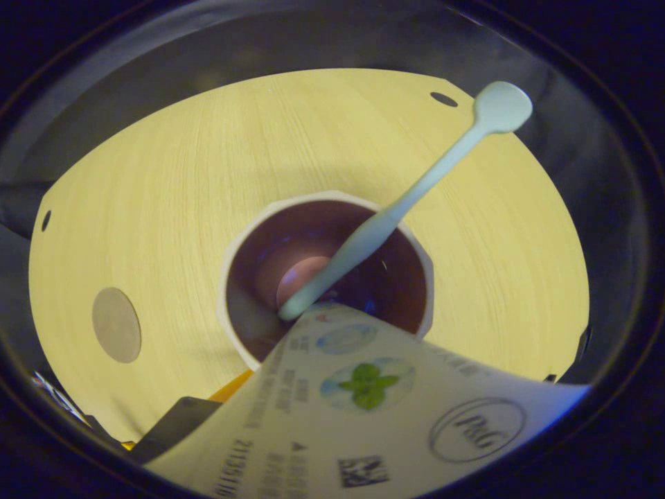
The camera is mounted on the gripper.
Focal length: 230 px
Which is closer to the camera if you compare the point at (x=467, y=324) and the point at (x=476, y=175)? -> I'd say the point at (x=467, y=324).
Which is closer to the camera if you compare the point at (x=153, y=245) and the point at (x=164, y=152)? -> I'd say the point at (x=153, y=245).
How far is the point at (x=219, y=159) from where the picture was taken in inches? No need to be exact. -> About 8 inches.
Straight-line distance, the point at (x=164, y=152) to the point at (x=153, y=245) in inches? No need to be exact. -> approx 6 inches
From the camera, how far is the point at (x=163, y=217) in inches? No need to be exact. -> Roughly 7 inches from the viewpoint.
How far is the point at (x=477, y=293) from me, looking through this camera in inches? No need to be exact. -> Close to 7 inches.
